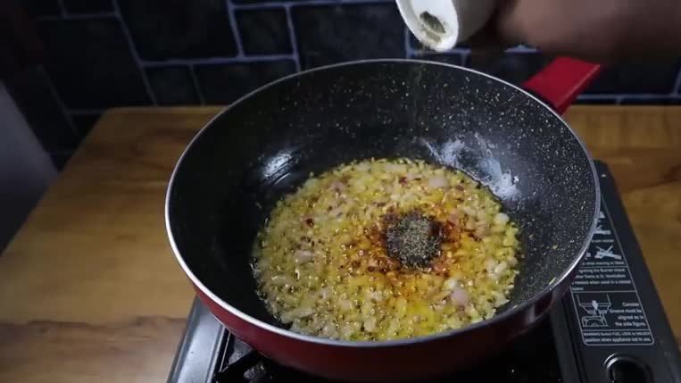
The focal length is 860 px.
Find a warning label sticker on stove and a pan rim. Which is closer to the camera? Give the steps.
Warning label sticker on stove: at (609, 292), depth ≈ 58.9 cm
Pan rim: at (407, 340), depth ≈ 46.6 cm
Compare the depths: 46.6 < 58.9
Closer: pan rim
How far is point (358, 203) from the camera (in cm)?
67.9
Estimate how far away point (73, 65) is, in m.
0.815
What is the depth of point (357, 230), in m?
0.657
